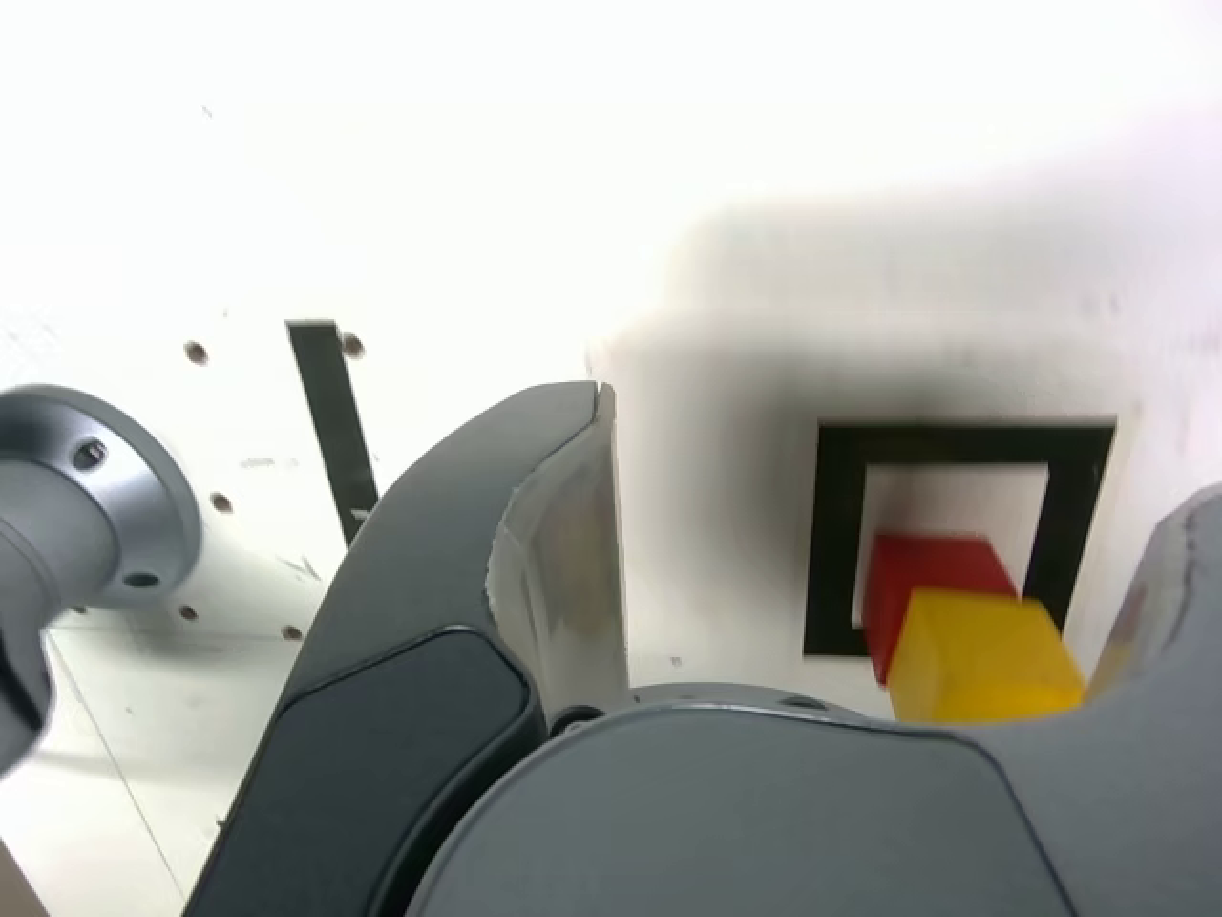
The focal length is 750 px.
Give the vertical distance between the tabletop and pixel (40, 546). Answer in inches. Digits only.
2.0
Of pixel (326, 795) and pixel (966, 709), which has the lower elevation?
pixel (966, 709)
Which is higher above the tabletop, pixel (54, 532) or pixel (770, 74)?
pixel (54, 532)
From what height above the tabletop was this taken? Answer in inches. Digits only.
9.7
